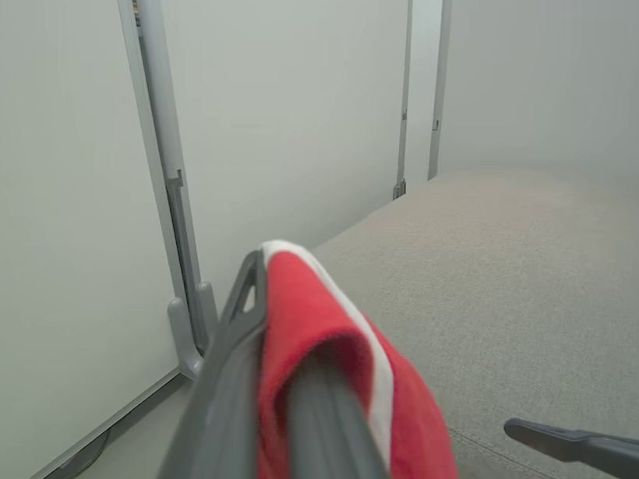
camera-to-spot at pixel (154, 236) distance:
69.5 centimeters
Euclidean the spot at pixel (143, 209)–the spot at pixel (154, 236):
5.7 centimeters
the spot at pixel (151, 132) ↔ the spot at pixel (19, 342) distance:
40.1 centimeters
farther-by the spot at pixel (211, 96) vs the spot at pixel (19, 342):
21.5 centimeters
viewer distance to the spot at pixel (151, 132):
65.0 centimeters
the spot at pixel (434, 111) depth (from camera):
148.2 centimeters
